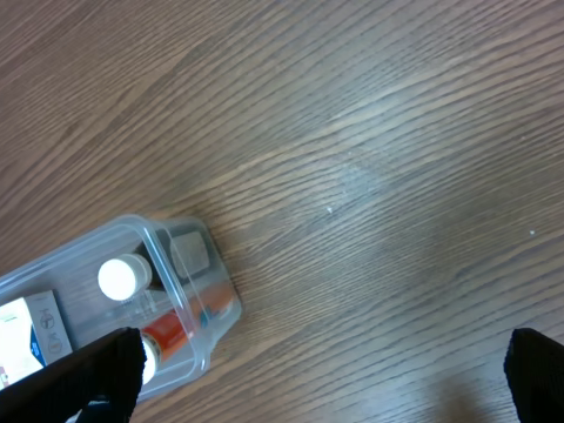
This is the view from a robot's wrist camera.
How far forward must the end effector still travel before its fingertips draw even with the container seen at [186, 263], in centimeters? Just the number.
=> 19
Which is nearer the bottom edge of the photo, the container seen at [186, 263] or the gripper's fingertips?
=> The gripper's fingertips
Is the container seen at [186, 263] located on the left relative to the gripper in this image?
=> Yep
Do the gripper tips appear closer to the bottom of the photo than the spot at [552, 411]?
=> Nope
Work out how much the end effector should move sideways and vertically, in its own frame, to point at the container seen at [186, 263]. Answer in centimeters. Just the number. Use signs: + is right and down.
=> [-11, 10]
